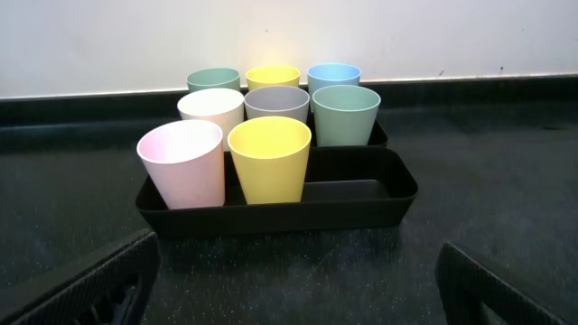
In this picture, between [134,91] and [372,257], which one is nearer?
[372,257]

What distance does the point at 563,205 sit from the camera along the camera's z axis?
0.306 metres

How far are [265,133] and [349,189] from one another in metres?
0.121

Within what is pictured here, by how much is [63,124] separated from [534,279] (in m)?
0.678

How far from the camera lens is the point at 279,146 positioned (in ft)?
0.996

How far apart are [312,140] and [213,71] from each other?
7.76 inches

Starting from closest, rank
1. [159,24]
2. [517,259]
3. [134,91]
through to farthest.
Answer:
1. [517,259]
2. [159,24]
3. [134,91]

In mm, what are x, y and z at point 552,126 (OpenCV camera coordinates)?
(408, -55, 439)

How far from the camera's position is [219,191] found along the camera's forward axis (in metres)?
0.294

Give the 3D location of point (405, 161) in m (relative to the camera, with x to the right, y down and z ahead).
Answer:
(0.162, -0.003, 0.386)

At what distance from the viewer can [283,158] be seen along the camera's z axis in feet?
0.815

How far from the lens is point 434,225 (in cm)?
29.2

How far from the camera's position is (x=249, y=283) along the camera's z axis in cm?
24.6

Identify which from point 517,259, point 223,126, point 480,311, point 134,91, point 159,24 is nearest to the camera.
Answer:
point 480,311

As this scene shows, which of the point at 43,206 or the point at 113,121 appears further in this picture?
the point at 113,121

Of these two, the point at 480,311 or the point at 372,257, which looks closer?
the point at 480,311

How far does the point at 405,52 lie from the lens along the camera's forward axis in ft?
1.570

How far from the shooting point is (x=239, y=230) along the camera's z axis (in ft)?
0.928

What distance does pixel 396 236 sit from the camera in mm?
283

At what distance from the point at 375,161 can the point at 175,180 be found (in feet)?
0.712

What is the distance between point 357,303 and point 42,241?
30.9 centimetres

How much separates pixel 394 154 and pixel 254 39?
293 millimetres

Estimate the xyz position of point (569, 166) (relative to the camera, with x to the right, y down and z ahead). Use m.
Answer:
(0.355, 0.004, 0.359)
